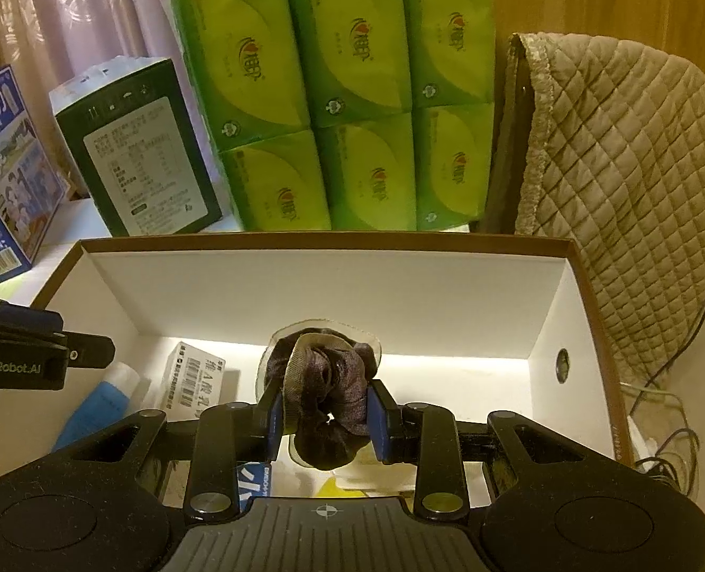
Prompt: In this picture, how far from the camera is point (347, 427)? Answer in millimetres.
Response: 122

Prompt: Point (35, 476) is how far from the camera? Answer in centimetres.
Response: 4.8

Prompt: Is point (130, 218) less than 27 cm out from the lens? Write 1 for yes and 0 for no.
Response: 0

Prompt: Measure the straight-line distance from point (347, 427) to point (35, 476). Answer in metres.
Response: 0.093

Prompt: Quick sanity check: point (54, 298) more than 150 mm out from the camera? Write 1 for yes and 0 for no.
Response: 1

